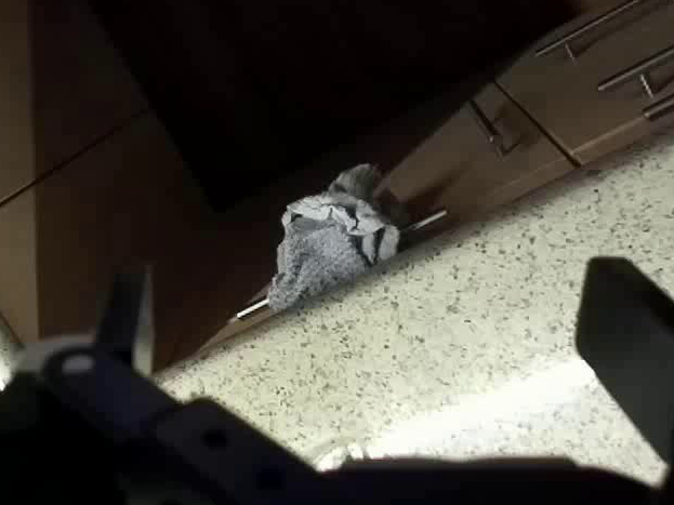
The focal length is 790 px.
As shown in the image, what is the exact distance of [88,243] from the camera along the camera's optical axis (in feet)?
2.941

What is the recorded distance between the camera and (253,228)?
1092 millimetres

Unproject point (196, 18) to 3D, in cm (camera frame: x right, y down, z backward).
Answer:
(-23.8, -39.7, -131.0)

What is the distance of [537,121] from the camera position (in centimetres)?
77.2

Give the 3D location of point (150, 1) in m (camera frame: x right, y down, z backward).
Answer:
(-0.315, -0.426, -1.299)

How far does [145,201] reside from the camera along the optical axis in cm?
111.4

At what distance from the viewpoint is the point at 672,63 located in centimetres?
71.3

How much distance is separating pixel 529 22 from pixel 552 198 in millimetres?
813

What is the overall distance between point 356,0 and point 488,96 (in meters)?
0.398

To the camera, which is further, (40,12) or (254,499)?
(40,12)

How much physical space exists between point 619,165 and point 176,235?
745 mm

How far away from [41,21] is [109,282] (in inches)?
16.90

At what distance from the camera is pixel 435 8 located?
1.300 meters

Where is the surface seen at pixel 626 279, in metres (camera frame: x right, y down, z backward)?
(0.053, 0.005, -0.156)

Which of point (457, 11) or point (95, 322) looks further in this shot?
point (457, 11)

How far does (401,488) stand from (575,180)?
0.509 metres

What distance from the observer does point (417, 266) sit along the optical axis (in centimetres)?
59.2

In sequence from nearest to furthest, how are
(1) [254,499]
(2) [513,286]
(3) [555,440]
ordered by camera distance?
(1) [254,499]
(2) [513,286]
(3) [555,440]

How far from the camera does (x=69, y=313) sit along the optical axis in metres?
0.794

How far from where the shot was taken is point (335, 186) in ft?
2.466

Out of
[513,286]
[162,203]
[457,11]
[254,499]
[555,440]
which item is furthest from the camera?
[457,11]

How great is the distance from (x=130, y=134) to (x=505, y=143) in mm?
636

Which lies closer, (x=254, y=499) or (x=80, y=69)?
(x=254, y=499)
